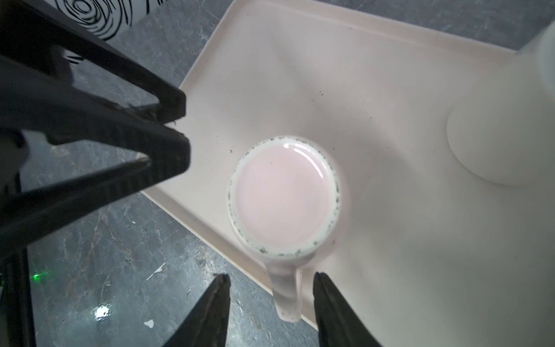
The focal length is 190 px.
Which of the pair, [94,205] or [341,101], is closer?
[94,205]

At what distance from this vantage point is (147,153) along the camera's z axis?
0.072 metres

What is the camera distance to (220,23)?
243mm

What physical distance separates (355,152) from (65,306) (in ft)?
1.135

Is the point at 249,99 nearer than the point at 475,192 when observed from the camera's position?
No

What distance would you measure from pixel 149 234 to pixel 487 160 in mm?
326

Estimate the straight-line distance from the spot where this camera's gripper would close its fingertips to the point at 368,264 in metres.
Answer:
0.111

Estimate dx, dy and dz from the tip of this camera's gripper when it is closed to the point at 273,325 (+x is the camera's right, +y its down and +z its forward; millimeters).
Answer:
(3, 75, 75)

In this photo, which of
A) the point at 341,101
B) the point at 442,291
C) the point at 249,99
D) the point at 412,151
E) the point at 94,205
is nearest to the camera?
the point at 94,205

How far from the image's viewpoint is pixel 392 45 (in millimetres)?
202

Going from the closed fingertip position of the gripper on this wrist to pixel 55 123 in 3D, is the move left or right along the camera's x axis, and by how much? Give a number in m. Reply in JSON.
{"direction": "left", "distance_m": 0.059}

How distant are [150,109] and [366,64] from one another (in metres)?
0.206

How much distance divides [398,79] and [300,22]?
12.8cm

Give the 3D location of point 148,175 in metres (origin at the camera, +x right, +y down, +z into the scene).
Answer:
(-0.048, 0.001, 0.076)

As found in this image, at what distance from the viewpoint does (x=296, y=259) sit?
8.1 centimetres

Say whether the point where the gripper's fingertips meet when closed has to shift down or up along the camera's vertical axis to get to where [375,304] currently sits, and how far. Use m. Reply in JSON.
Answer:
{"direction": "down", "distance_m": 0.050}

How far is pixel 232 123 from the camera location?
0.220 meters

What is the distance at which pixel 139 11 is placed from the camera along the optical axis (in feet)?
1.125

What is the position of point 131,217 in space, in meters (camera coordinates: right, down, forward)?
(-0.160, 0.049, 0.222)

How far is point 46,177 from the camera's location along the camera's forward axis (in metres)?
0.262

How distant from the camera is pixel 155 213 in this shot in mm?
217

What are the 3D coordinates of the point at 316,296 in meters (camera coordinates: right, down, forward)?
(0.021, 0.054, 0.091)

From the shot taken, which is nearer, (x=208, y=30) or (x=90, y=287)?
(x=90, y=287)

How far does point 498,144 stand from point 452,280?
11.3cm

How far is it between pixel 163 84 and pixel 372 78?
192mm

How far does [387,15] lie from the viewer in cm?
21.4

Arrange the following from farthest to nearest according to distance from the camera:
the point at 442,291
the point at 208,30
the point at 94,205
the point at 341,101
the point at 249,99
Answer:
the point at 208,30 > the point at 249,99 > the point at 341,101 > the point at 442,291 > the point at 94,205
